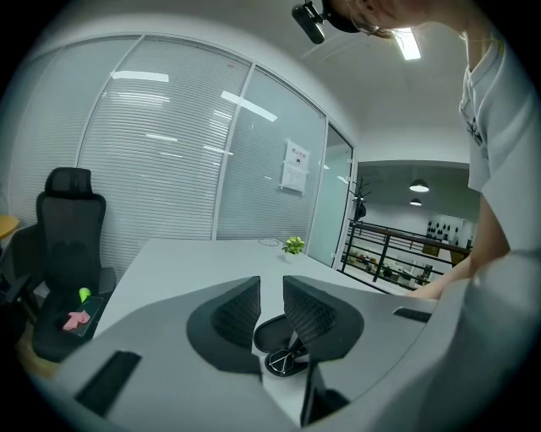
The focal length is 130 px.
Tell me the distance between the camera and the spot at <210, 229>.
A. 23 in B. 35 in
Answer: B. 35 in
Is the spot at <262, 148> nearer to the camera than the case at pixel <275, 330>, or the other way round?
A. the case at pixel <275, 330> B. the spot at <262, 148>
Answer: A. the case at pixel <275, 330>
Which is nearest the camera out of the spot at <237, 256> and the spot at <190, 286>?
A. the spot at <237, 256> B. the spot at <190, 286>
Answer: B. the spot at <190, 286>
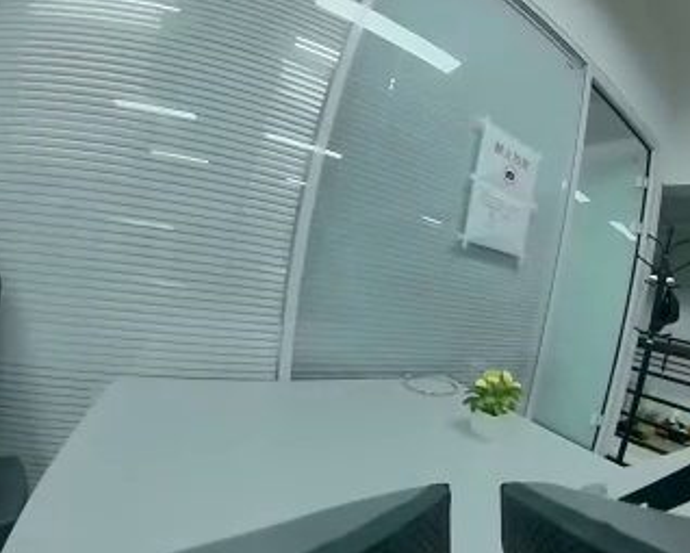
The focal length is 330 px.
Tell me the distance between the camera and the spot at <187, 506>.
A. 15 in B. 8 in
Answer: A. 15 in
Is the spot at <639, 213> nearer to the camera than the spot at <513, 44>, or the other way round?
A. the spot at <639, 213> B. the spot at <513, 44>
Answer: B. the spot at <513, 44>
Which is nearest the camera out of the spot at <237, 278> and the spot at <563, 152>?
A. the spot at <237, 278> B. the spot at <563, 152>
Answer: A. the spot at <237, 278>
